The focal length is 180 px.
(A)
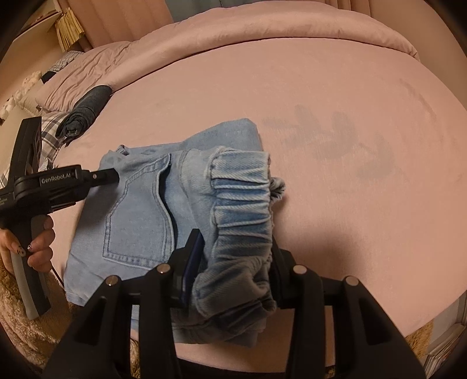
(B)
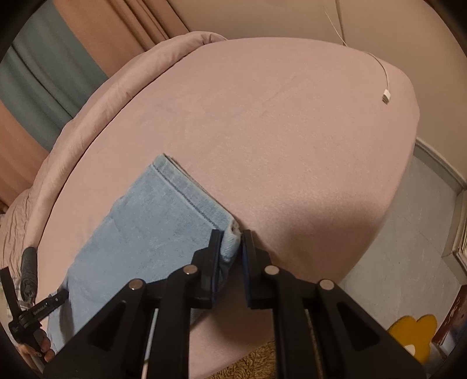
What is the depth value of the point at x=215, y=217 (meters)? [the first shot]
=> That's 0.094m.
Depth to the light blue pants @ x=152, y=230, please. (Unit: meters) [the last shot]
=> The depth is 0.145m.
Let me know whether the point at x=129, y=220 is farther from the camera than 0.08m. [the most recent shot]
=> Yes
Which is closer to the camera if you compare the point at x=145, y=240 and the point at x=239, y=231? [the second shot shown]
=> The point at x=239, y=231, by the look of it.
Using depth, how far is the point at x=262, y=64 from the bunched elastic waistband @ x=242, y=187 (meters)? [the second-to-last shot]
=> About 0.323m.
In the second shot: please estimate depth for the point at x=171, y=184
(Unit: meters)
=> The depth is 0.161m.
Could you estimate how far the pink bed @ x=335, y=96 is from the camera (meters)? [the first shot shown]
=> It's roughly 0.201m from the lens.
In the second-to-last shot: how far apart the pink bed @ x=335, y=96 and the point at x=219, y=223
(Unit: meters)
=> I get 0.241m.
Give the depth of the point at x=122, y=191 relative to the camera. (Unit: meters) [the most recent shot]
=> The depth is 0.208m.
